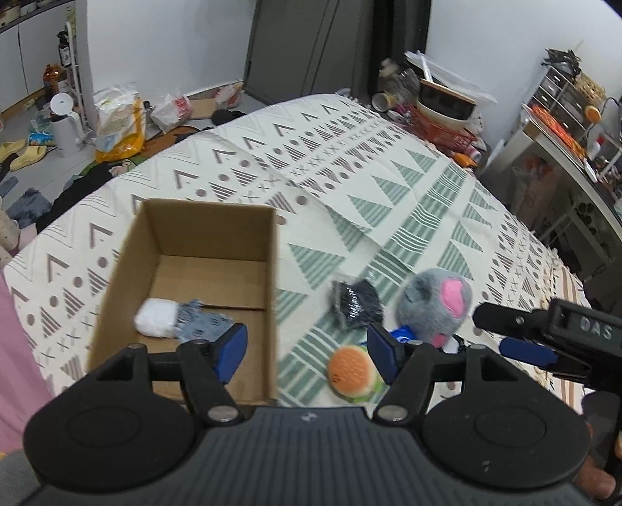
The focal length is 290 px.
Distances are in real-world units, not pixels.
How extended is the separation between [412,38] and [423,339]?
0.92 metres

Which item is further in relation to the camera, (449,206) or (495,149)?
(495,149)

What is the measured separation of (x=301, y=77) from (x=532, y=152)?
1116mm

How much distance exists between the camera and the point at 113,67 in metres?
0.80

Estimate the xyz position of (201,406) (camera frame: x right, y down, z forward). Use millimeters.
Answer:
(-26, 36, 61)

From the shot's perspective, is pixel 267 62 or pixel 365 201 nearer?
pixel 365 201

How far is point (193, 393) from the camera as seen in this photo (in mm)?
66

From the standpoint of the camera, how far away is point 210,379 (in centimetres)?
7.4

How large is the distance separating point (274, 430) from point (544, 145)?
0.74 metres

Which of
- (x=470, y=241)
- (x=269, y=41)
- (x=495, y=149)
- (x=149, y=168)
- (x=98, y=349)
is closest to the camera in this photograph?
(x=98, y=349)

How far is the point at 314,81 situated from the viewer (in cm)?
123.5

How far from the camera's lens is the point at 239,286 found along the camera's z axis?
33.3cm

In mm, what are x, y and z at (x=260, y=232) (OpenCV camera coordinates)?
(-53, -30, 320)

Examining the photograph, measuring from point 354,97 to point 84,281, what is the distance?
0.81 m

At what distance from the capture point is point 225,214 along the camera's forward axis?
29.7cm

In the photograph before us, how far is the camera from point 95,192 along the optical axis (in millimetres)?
367

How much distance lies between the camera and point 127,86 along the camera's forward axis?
2.821 ft

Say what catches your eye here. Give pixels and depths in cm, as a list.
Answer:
- patterned bedspread (350, 163): 52.3 cm
- burger plush (352, 371): 27.1 cm
- cardboard box (272, 280): 24.9 cm
- white-and-blue soft roll (171, 320): 26.8 cm
